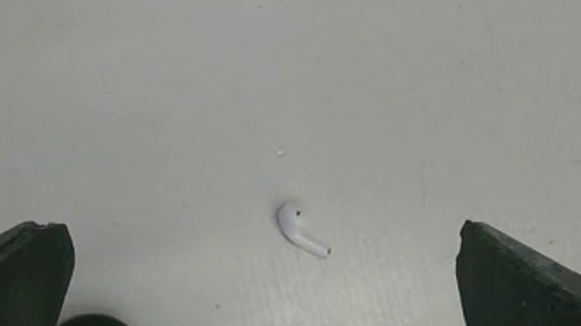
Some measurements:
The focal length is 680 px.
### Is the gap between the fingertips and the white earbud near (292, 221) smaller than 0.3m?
yes

